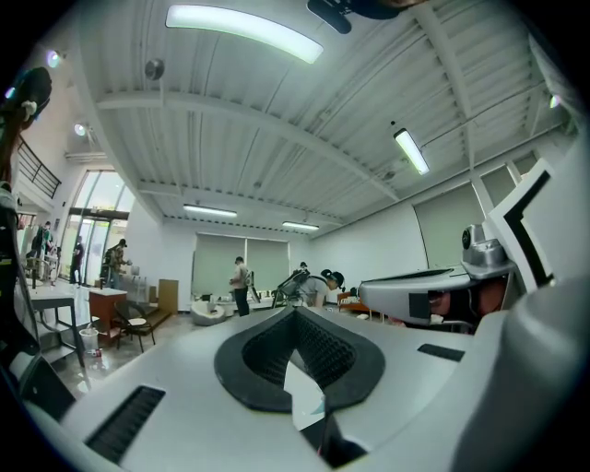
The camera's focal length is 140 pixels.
Question: So which is further, point x=409, y=147 or point x=269, y=203?
Answer: Point x=269, y=203

Question: Of point x=389, y=138 and point x=218, y=294, which has the smaller depth?
Answer: Point x=389, y=138

Question: Please report how much more distance separates the camera from point x=167, y=238 than from point x=236, y=167. Use cm. No need to be exact.
Answer: 126 cm

Question: Estimate depth: point x=182, y=254. Use cm. No need to be exact.
Answer: 360 cm

Question: Could you tell me how far apart point x=167, y=238 and point x=218, y=294 really are in cm? No need to be exact.
Answer: 242 cm

Question: distance point x=236, y=167 and point x=409, y=147
Use cm. No need to be exact.
Answer: 268 cm

